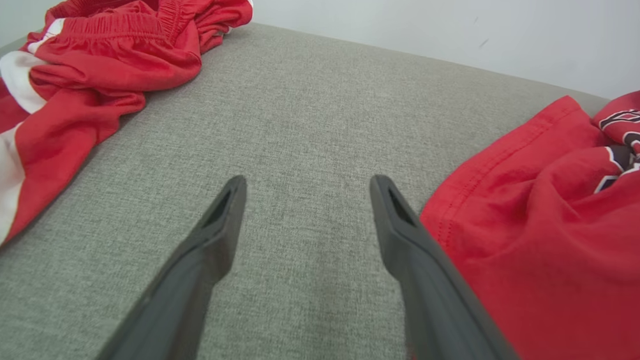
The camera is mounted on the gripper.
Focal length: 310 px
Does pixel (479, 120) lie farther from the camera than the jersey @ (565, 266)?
yes
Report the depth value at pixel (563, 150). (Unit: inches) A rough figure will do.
9 in
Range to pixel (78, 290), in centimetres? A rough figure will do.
13 cm
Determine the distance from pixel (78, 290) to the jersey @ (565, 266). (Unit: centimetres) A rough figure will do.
22 cm
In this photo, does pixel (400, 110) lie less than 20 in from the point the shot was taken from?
yes
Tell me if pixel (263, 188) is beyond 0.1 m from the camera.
yes
